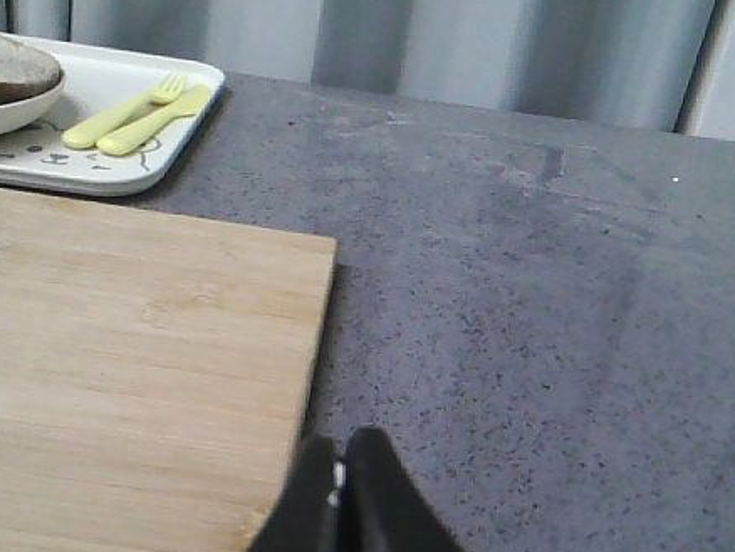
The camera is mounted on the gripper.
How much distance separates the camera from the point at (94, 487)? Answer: 0.253 m.
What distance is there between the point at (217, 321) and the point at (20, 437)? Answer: 0.099 m.
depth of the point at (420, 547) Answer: 0.084 m.
